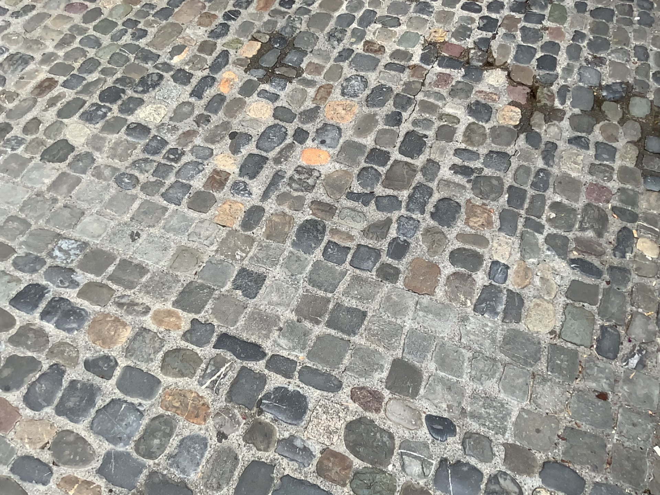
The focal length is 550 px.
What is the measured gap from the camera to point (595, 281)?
163cm

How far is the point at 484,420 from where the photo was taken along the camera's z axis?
140 cm

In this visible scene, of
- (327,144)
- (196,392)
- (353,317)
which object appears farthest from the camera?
(327,144)

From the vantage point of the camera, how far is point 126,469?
132 cm

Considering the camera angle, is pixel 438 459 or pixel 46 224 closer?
pixel 438 459

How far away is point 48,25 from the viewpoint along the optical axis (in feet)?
7.66

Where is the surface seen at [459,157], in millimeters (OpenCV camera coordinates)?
(469, -316, 1906)

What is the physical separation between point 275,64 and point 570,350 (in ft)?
4.93

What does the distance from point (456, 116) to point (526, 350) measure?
0.93m

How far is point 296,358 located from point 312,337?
0.08m

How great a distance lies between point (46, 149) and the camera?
6.34ft

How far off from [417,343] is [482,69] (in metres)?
1.23

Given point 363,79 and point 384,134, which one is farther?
point 363,79

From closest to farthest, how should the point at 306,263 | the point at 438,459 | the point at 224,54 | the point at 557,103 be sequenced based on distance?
1. the point at 438,459
2. the point at 306,263
3. the point at 557,103
4. the point at 224,54

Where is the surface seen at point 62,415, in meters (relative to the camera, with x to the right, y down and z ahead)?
(-0.66, 0.42, 1.39)

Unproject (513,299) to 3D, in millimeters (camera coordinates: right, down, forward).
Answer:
(552, 149, 1600)

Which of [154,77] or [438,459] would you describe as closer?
[438,459]

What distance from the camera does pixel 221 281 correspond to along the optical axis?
64.3 inches

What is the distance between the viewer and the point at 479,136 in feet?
6.45

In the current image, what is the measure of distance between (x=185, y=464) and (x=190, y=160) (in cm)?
102

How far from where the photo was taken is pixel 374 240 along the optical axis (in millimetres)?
1708

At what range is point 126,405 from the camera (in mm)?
1402

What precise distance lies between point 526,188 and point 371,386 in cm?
88
